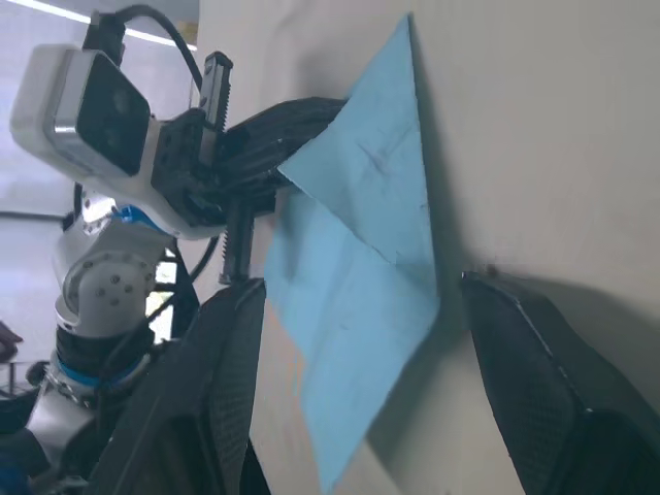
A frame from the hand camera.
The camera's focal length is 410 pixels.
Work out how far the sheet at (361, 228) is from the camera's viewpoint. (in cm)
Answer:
13.0cm from the camera.
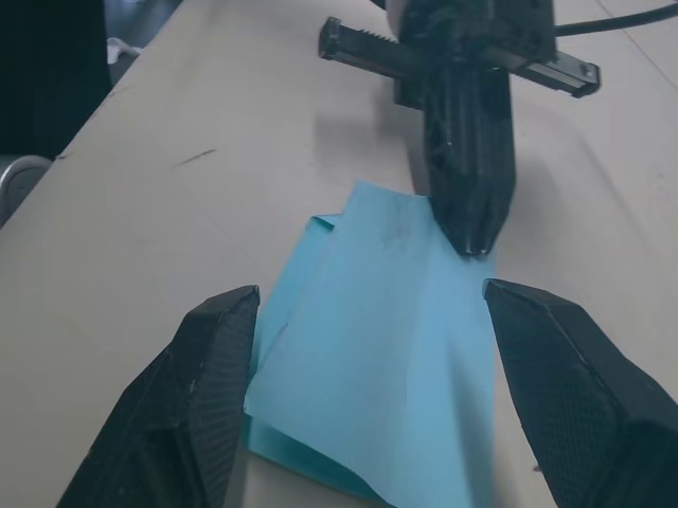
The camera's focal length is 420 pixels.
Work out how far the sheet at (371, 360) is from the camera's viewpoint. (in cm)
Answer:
11.8cm from the camera.
